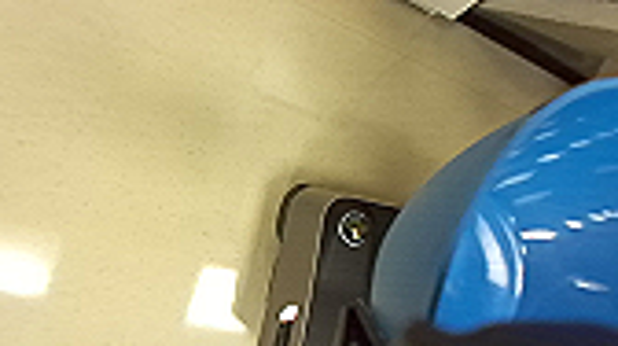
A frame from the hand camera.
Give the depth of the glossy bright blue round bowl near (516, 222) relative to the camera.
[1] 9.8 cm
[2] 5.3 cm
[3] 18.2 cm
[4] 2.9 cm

3

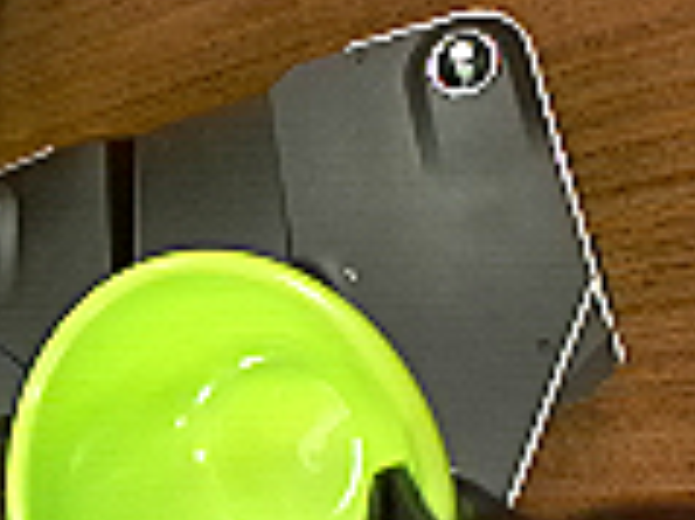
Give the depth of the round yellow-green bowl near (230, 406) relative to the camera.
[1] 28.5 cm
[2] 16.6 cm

2

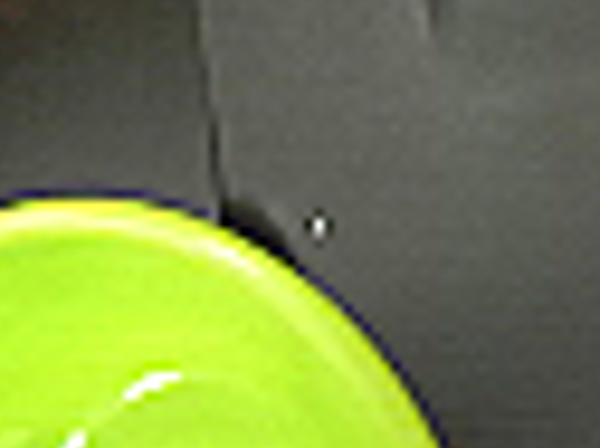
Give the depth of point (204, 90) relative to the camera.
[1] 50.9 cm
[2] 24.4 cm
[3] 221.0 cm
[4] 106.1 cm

1

